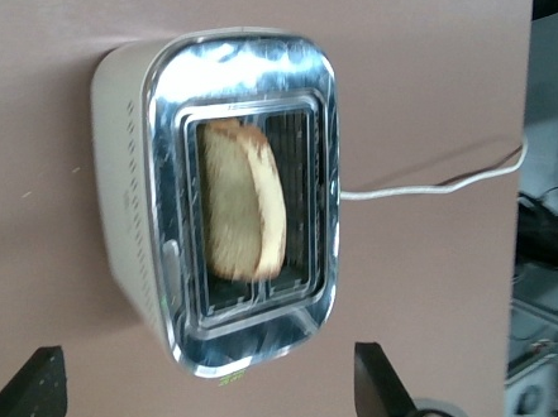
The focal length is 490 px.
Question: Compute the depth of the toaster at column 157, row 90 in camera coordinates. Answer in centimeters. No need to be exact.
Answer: approximately 30 cm

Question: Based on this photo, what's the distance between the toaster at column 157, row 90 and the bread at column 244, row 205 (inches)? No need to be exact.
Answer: approximately 4 in

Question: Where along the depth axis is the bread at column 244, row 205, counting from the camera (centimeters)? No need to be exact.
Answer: approximately 31 cm

